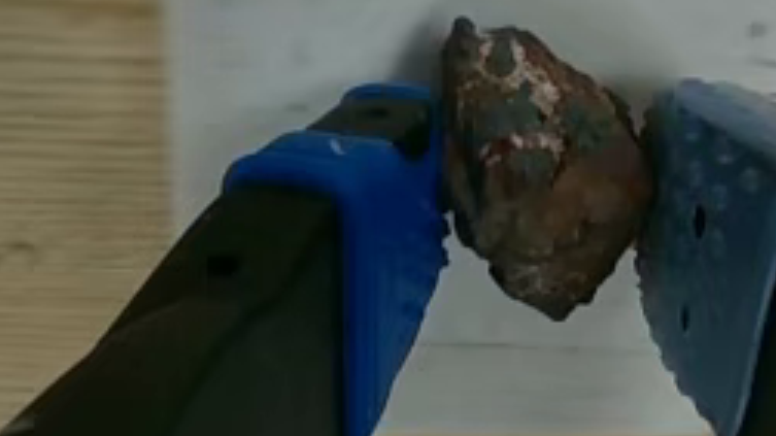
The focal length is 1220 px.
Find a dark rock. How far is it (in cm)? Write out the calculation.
Pixel: (548, 187)
Opposite edges: (443, 107), (630, 244)
Size in pixels = √((630 - 443)² + (244 - 107)²) = 232 px
Real size ≈ 2.6 cm
Depth = focal length × real size / size in pixels = 1220 × 2.6 / 232 = 13.7 cm
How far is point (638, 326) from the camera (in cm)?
14.2
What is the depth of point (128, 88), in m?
0.126
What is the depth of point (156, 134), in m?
0.128
